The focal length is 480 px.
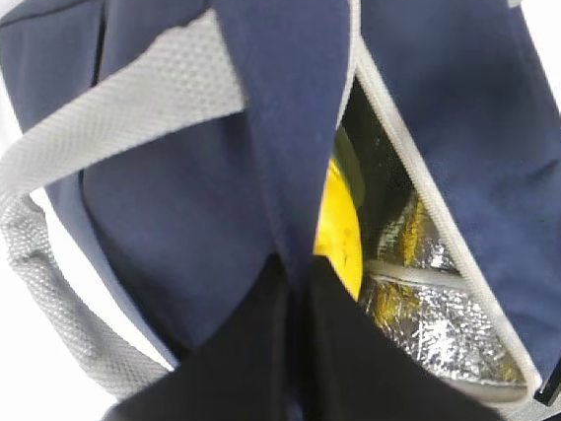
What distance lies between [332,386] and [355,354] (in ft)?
0.04

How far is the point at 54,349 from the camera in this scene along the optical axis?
317 millimetres

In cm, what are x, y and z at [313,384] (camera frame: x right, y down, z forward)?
(0.6, 3.1, 9.0)

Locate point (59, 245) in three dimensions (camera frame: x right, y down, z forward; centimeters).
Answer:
(-13.5, 2.1, 30.4)

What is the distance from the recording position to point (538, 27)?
0.41 m

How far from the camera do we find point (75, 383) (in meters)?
0.33

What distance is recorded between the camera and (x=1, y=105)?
0.932 ft

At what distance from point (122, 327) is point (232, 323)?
26.6 centimetres

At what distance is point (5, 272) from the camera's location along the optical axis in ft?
0.98

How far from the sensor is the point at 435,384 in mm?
68

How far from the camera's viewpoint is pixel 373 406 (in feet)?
0.20

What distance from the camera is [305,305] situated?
102 mm

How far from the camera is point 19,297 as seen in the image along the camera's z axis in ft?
1.00

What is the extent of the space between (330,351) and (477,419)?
0.03 metres

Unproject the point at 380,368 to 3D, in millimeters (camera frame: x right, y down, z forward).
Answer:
(15, 23, 72)
